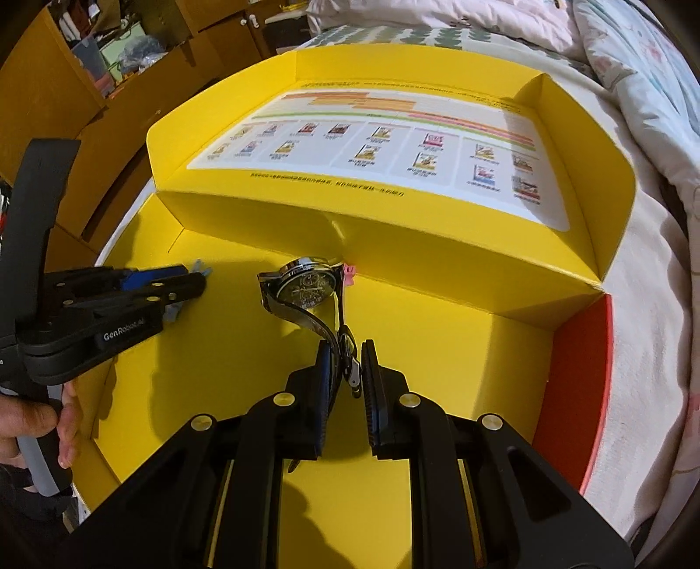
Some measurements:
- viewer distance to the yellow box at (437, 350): 13.8 centimeters.
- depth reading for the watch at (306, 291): 14.0 centimeters.
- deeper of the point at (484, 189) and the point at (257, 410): The point at (484, 189).
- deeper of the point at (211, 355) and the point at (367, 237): The point at (211, 355).
